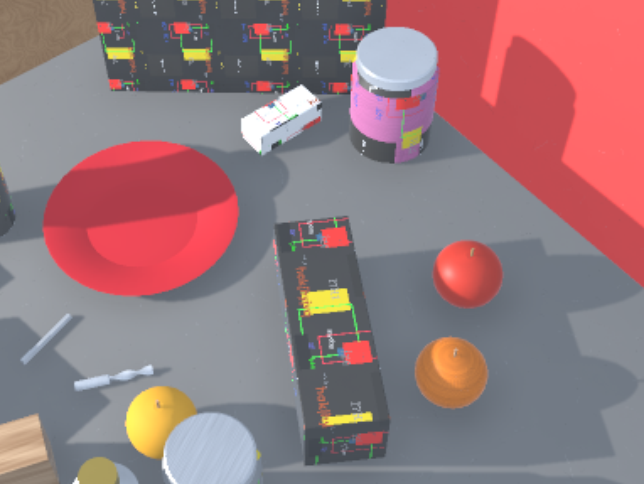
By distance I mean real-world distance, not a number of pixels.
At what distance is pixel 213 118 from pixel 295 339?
34.6 centimetres

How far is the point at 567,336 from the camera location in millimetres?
1006

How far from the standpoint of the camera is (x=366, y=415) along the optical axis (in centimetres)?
87.4

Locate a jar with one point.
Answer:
(393, 95)

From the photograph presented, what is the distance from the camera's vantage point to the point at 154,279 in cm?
102.1

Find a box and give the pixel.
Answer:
[236,5]

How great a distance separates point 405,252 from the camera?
3.478ft

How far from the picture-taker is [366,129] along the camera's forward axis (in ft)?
3.582

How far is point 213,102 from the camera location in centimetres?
117.9

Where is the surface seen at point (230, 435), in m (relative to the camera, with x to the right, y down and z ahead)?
(-0.070, 0.148, 0.809)

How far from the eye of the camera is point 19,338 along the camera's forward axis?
99.3 centimetres

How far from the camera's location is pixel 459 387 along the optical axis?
0.919m

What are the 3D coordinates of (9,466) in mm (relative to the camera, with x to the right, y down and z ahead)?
(-256, 184, 854)
